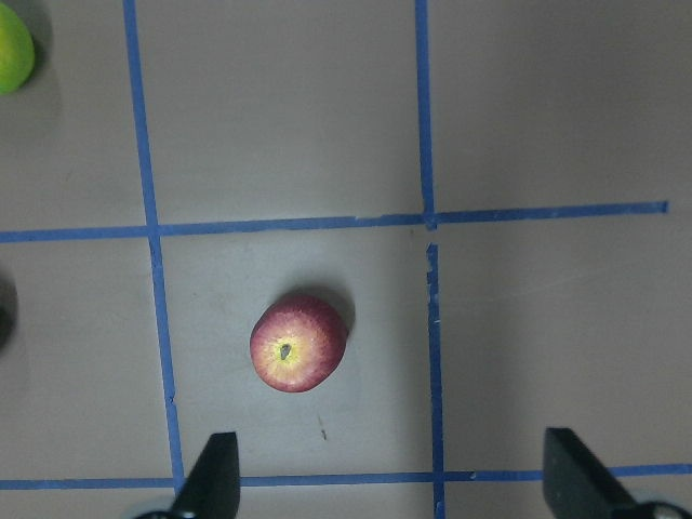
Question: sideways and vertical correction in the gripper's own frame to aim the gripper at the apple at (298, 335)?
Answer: 0.053 metres left / 0.026 metres down

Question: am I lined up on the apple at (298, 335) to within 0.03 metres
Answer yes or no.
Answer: no

